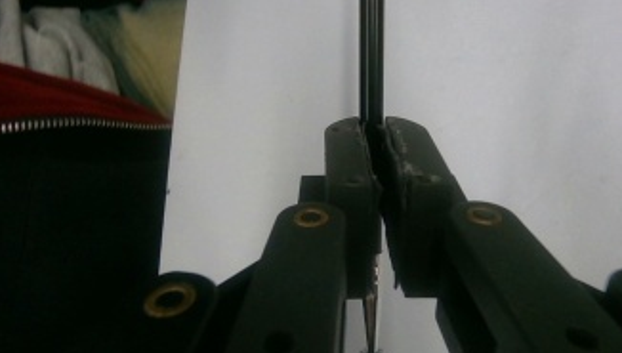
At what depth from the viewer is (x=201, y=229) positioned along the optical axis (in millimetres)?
214

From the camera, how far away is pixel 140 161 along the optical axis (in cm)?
24.0

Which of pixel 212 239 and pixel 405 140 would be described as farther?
pixel 212 239

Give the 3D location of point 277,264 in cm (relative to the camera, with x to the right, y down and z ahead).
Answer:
(-0.5, 1.3, 6.2)

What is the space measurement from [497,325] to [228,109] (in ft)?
0.634

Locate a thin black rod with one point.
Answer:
[371, 23]

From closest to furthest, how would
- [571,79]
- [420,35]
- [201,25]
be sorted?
[571,79]
[420,35]
[201,25]

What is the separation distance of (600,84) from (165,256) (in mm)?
219

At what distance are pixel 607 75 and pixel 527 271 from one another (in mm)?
157

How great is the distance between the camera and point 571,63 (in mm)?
173

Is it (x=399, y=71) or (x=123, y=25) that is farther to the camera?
(x=123, y=25)

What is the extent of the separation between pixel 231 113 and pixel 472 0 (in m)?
0.135

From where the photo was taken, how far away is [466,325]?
68mm

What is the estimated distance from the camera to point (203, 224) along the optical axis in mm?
214

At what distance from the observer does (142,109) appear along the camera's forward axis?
0.846ft

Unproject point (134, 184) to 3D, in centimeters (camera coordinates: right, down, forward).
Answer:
(-9.7, 0.4, 23.7)

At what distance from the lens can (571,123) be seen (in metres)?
0.167

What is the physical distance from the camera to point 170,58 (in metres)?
0.312
